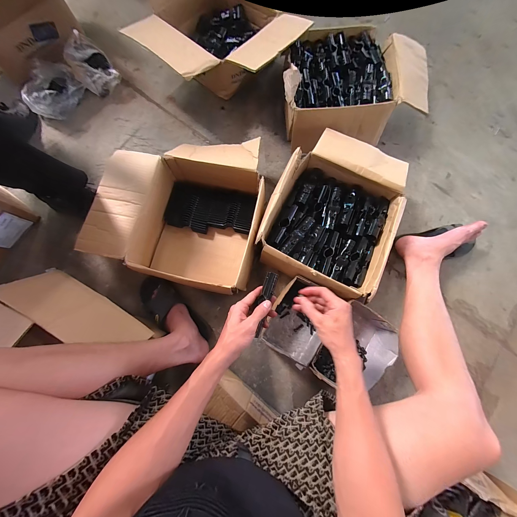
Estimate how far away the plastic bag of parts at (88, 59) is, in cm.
78.9
